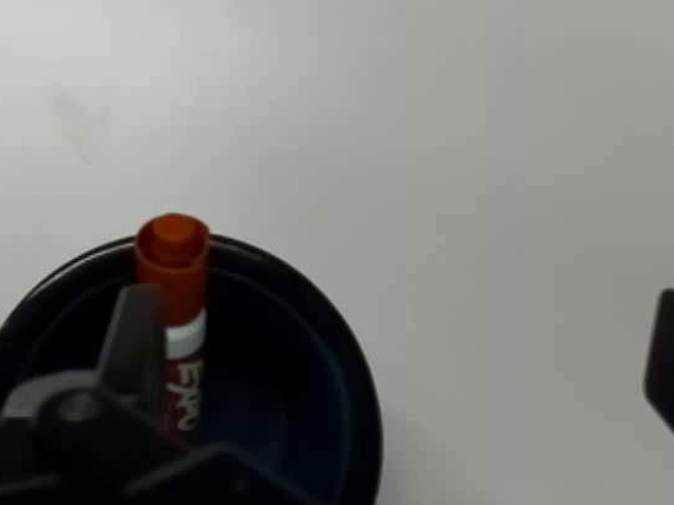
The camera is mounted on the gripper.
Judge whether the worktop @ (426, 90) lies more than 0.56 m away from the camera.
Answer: no
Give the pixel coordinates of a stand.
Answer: not in the image
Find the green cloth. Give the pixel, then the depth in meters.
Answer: not visible
